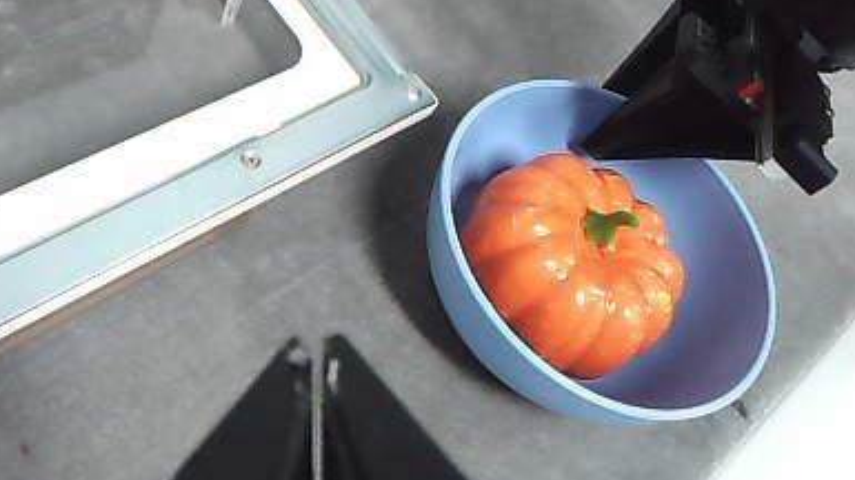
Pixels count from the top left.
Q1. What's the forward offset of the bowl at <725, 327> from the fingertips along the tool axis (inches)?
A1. About 9.0 in, forward only.

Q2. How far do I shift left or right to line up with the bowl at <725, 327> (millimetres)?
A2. Around 153 mm right.

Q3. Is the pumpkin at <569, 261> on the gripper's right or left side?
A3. I'd say right.

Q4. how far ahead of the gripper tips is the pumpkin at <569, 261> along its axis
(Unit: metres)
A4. Close to 0.210 m.

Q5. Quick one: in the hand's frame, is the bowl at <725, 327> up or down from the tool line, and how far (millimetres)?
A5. Move the gripper 136 mm down.

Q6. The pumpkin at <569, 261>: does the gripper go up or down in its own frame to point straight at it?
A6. The gripper should go down.

